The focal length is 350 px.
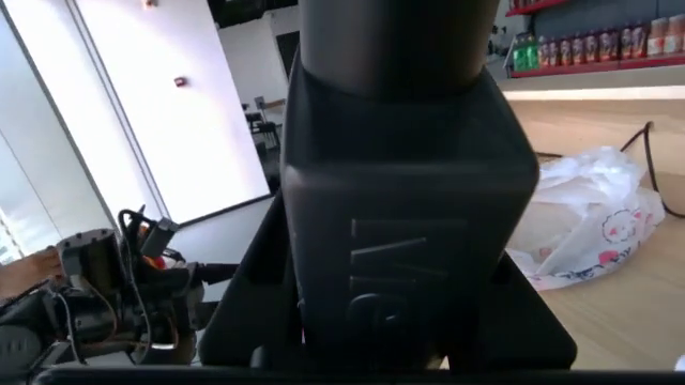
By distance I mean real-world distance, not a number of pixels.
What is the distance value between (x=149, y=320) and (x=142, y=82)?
3.539 metres

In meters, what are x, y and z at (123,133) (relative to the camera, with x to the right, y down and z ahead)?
(-2.013, -0.561, 3.287)

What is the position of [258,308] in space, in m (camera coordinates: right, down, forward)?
(-0.017, 0.024, 0.073)

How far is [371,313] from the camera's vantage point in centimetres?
7.0

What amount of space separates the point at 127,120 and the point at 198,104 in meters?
0.651

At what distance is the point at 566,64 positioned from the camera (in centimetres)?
200.5

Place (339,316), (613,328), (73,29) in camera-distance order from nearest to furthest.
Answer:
(339,316), (613,328), (73,29)

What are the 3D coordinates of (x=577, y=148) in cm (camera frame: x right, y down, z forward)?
(49.0, -9.3, 72.0)

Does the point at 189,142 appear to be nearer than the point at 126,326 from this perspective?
No

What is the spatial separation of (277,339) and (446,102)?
5.3 centimetres

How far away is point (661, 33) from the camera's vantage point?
1.681 m

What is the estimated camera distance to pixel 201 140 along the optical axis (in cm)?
363.0

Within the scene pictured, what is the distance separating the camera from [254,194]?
13.174 ft

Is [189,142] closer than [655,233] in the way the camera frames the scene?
No

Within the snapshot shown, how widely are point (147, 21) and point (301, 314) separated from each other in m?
3.949

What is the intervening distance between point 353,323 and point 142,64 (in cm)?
386.9

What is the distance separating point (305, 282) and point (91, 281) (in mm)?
376

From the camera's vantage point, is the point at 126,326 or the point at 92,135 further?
the point at 92,135

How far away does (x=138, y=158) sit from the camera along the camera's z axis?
11.119 feet

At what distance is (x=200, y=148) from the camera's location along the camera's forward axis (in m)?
3.639

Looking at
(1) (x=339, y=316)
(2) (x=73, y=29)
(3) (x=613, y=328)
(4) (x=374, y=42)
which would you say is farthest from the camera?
(2) (x=73, y=29)

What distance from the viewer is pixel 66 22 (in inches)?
116.16

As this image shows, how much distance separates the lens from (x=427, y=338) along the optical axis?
77 mm
